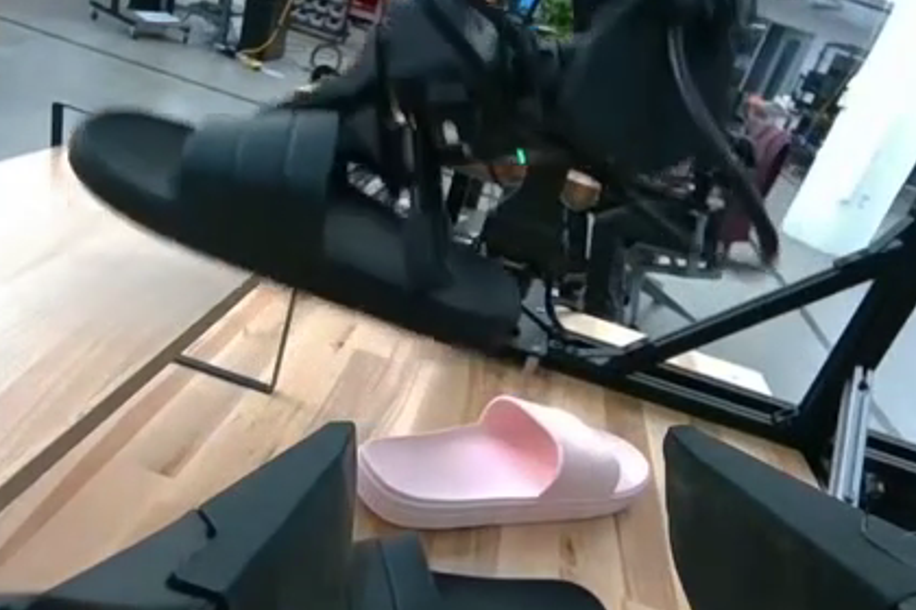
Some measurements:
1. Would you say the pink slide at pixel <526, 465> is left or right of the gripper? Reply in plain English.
Compared with the jaws, the pink slide at pixel <526, 465> is off to the right.
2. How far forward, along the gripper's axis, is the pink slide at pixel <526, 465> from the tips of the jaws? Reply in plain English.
The gripper's remaining advance to be level with the pink slide at pixel <526, 465> is 38.0 centimetres.
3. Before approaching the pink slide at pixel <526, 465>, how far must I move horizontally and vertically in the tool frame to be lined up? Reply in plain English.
In the end effector's frame, pointing the fingers straight at the pink slide at pixel <526, 465> calls for a shift of 4.2 centimetres right and 22.2 centimetres down.
